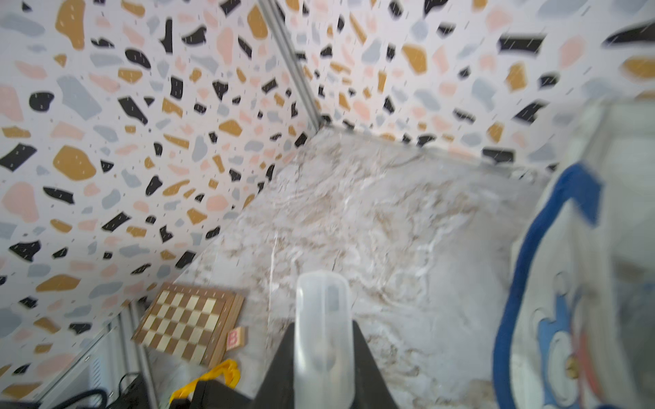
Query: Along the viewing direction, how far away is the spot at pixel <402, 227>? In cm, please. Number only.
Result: 44.7
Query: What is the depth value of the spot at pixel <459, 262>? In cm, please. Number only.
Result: 37.3
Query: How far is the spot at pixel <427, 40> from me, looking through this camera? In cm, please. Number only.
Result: 40.3
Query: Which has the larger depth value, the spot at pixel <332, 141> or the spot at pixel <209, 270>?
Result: spot at pixel <332, 141>
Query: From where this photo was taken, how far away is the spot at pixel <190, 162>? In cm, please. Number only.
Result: 59.5
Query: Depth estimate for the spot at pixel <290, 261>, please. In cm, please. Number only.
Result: 49.8
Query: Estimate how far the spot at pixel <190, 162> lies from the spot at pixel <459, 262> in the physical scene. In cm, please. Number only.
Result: 63.7
